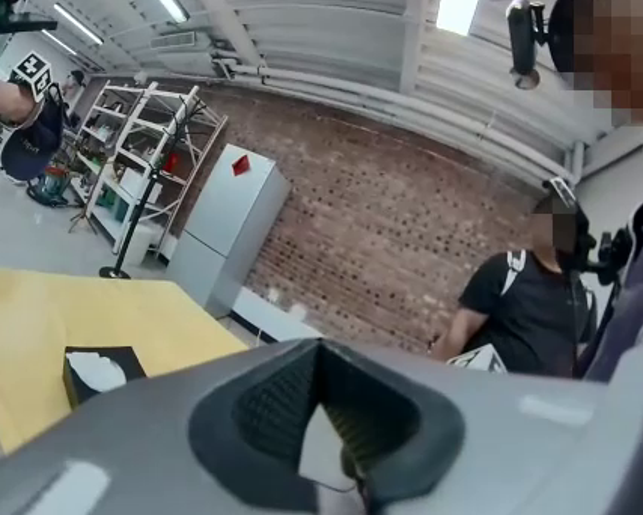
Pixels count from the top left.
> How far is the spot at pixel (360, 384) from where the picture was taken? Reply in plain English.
From where the picture was taken, the spot at pixel (360, 384) is about 0.3 feet away.
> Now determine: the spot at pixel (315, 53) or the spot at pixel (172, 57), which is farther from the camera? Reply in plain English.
Of the spot at pixel (315, 53) and the spot at pixel (172, 57), the one farther from the camera is the spot at pixel (172, 57).
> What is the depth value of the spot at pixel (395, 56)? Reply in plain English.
The distance from the camera to the spot at pixel (395, 56) is 5.0 feet.
